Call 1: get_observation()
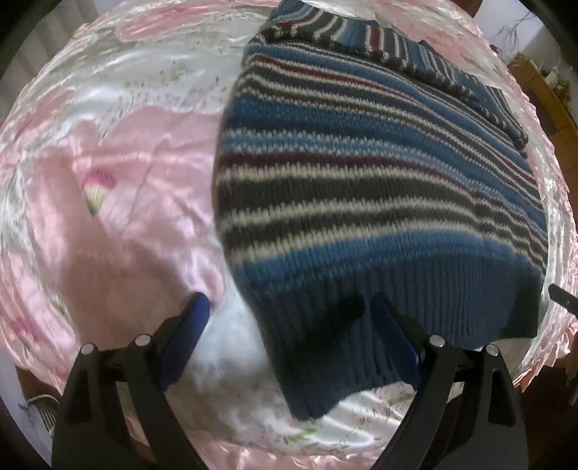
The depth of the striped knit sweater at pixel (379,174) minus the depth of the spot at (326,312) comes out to 2.6 centimeters.
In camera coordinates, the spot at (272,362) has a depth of 11.2 centimeters.
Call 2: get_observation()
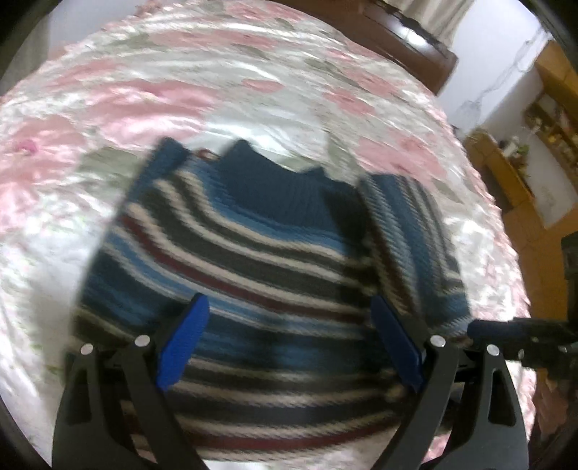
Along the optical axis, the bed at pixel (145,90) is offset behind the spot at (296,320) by 6.2 centimeters.
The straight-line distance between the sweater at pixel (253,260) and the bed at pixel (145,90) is 29.3 centimeters.
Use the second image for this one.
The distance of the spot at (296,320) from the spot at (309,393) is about 5.4 centimeters.
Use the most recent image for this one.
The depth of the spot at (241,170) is 19.3 centimeters.
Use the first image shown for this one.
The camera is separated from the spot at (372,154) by 15.0 centimeters.
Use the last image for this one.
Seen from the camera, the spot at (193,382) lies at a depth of 9.7 centimeters.
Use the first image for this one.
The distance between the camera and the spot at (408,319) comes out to 8.3 centimeters.
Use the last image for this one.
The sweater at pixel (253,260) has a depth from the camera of 16.2 centimeters.
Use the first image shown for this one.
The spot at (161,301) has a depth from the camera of 10.6 centimeters.
